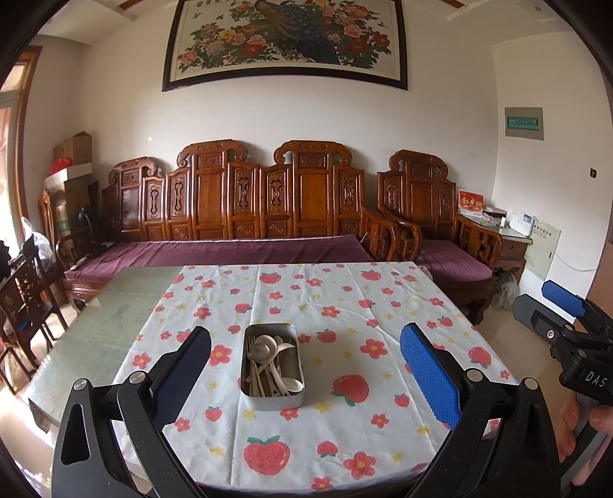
What's the distance to the long carved wooden bench near (245, 199) from the camera position? (in metres) A rough figure will do. Number only. 1.5
What's the distance to the matching armchair near (433, 222) from the camera position? (in metres) A rough figure will do. Number only. 1.6
What's the distance to the point at (220, 307) from the camera position? (in metres) A rough figure will do. Number only. 0.7
What's the distance to the point at (225, 450) from the camera position? (in metres) A rough figure will do. Number only. 0.3
What's the distance to the point at (401, 276) from the camera position? (in metres) A rough figure will do. Number only. 0.9
What's the distance to the point at (289, 109) from the camera position? (in metres) A rough figure will do. Number only. 1.4
How much farther off is the point at (181, 230) than the point at (305, 360)? (in metres) A rough figure will do. Number only. 1.0
